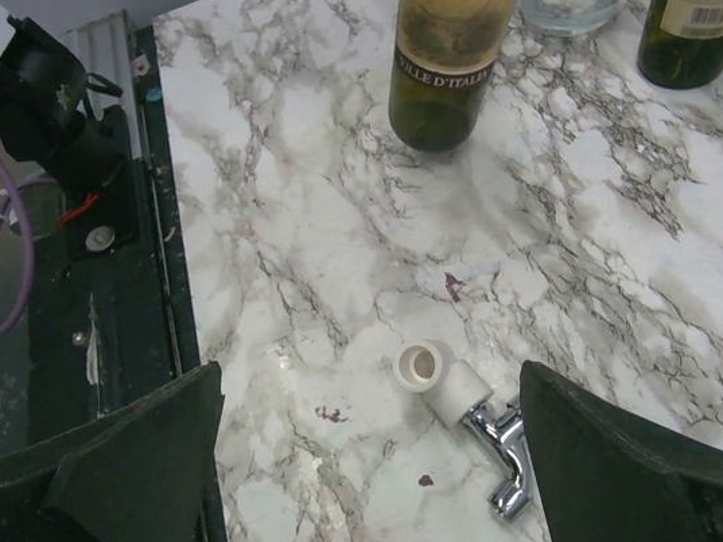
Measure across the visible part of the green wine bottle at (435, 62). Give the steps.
True size ~ 6.8 cm
Edge pixels: (394, 59), (492, 68)
Size in the image = sqrt((492 - 394)**2 + (68 - 59)**2) = 98 px
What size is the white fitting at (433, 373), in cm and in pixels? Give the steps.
True size ~ 5.7 cm
Edge pixels: (404, 347), (472, 408)
Size in the image = sqrt((472 - 404)**2 + (408 - 347)**2) = 91 px
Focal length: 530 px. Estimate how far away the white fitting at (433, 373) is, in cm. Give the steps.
Depth = focal length * true size / size in the image = 530 * 5.7 / 91 = 33.2 cm
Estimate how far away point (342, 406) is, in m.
0.381
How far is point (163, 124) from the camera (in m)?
0.570
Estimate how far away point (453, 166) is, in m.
0.464
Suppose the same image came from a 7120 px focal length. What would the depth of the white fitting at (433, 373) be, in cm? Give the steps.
Depth = focal length * true size / size in the image = 7120 * 5.7 / 91 = 446.0 cm
